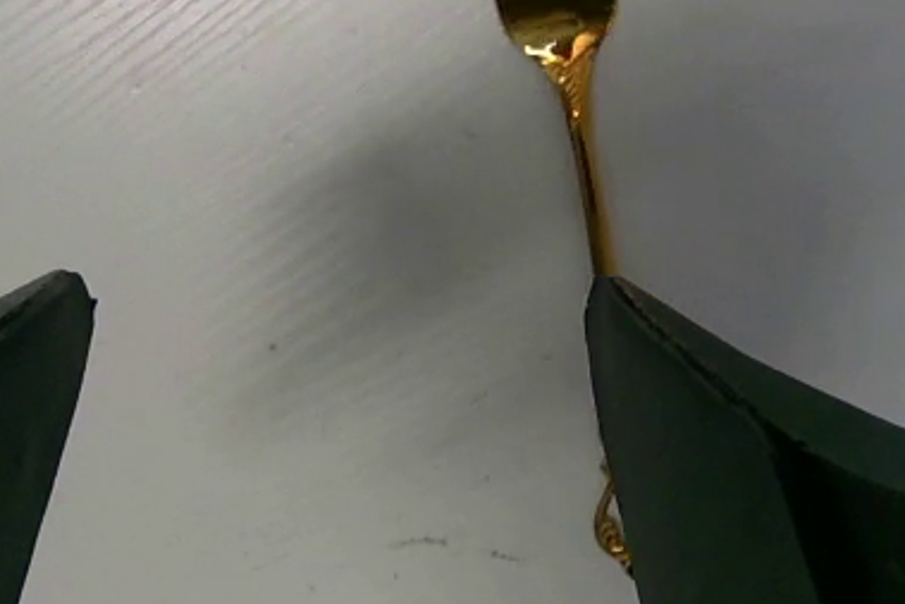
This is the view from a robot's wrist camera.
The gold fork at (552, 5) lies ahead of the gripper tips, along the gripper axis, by 7.9 cm.
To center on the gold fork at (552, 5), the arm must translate right.
